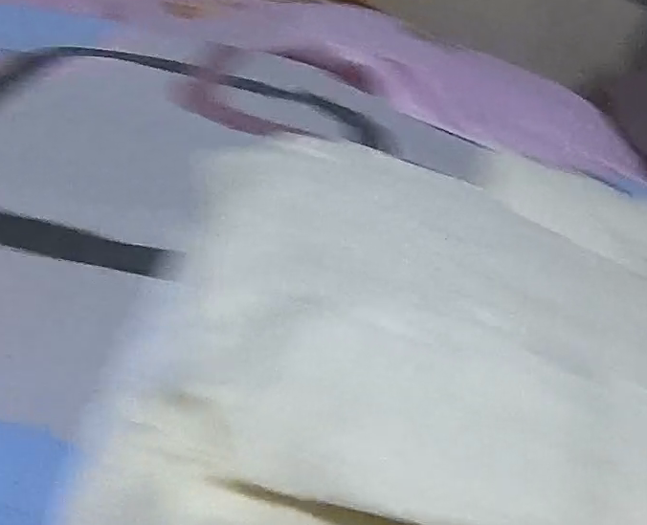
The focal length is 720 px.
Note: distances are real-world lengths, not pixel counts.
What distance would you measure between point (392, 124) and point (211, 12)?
54.0 cm

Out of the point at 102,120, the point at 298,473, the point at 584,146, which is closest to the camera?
the point at 298,473

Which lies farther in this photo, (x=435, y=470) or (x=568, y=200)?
(x=568, y=200)

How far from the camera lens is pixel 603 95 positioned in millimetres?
1693

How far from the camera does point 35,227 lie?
28.5 cm

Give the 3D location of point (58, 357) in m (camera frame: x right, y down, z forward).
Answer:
(-0.089, 0.029, 0.226)

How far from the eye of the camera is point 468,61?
83.8 cm

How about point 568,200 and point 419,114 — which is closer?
point 568,200

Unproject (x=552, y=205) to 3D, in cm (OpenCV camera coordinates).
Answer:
(12.8, -3.5, 39.0)

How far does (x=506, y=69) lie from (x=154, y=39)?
1.709ft

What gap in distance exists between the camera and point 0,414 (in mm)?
200

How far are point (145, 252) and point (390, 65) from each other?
349 mm

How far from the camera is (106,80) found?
1.421 ft

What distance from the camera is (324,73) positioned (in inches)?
22.12

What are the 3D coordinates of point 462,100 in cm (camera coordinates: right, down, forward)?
(13.4, -16.3, 69.1)

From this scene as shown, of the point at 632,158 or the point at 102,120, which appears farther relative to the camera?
the point at 632,158

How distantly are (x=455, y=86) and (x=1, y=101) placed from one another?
1.563 ft

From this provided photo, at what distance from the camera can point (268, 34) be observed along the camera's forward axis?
740mm

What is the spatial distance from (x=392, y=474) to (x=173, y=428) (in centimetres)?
5.9

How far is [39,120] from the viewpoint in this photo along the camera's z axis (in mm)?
363

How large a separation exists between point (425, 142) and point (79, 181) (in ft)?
0.839

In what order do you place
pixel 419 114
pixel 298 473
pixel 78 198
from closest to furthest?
pixel 298 473
pixel 78 198
pixel 419 114

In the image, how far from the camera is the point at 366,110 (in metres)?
0.518
